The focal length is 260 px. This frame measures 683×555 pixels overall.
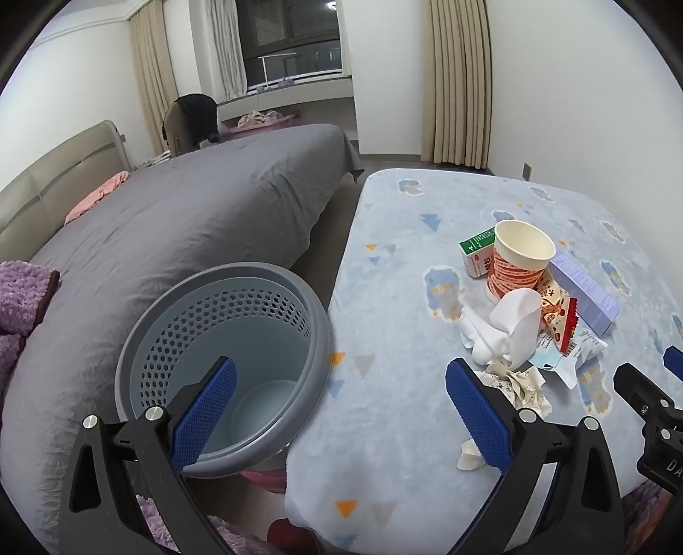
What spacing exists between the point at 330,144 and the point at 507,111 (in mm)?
1228

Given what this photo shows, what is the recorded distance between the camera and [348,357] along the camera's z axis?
0.23 meters

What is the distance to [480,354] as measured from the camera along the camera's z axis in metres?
0.20

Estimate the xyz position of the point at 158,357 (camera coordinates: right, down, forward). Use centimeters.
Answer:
(-25.7, 10.1, 29.1)

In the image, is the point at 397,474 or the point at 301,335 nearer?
the point at 397,474

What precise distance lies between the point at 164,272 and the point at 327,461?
38.4 cm

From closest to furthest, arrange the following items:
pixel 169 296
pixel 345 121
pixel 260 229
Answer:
pixel 169 296
pixel 260 229
pixel 345 121

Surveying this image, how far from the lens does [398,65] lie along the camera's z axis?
1.40m

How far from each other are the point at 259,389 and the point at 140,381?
0.24 meters

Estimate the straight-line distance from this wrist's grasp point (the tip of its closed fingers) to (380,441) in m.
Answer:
0.10

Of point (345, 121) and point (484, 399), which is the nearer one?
point (484, 399)

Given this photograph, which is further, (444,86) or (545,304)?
(444,86)

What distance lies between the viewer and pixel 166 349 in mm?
308

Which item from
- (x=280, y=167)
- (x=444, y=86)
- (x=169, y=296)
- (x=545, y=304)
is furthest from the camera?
(x=444, y=86)

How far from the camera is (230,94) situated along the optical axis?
2062mm

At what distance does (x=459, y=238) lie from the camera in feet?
1.17

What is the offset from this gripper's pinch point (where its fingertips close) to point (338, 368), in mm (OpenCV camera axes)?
(-3, 39, 97)

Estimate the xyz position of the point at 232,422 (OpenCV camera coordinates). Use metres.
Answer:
(-0.197, 0.244, 0.394)

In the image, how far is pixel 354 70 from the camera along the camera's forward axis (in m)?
1.51

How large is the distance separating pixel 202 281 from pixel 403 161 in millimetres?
2043

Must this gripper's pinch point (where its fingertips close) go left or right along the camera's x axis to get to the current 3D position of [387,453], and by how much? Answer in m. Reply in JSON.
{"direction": "right", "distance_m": 0.035}

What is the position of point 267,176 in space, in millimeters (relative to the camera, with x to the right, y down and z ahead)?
(-200, -295, 640)

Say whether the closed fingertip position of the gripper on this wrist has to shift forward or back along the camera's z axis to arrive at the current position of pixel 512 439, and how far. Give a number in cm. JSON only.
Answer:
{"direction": "back", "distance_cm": 7.6}

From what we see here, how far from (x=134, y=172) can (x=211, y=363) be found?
2195 mm

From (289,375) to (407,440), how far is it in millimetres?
317

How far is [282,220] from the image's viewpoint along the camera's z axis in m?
0.69

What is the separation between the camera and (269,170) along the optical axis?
2.162 feet
